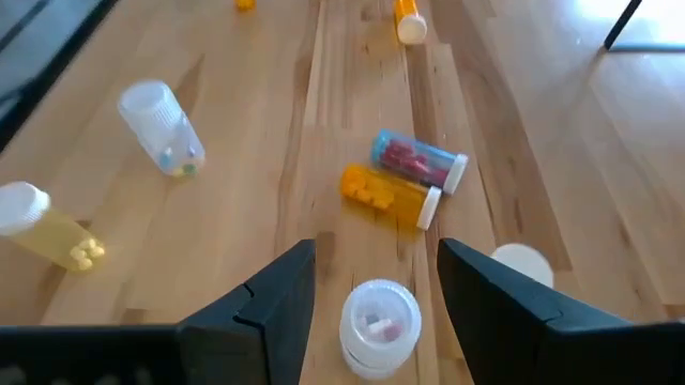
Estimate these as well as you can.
[request] Actual length of the yellowish bottle located at (400, 198), please. Report lengths in centimeters. Reply in plain English.
[reply] It's 6.3 cm long.
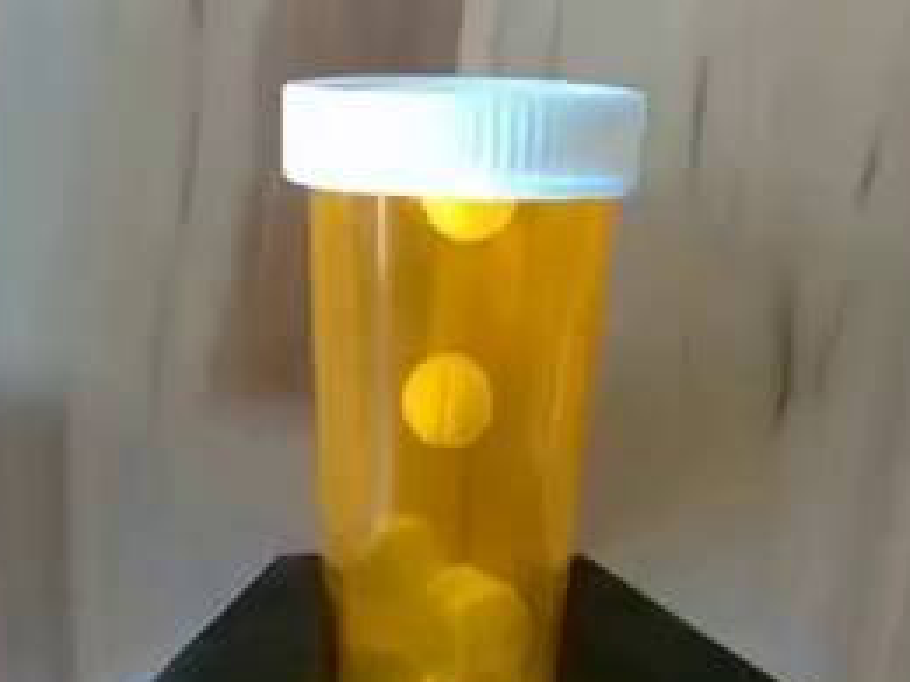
[request] Actual length of the white cap located at (386, 138), please. Report lengths in centimeters. Reply in plain English.
[reply] It's 2.8 cm long.
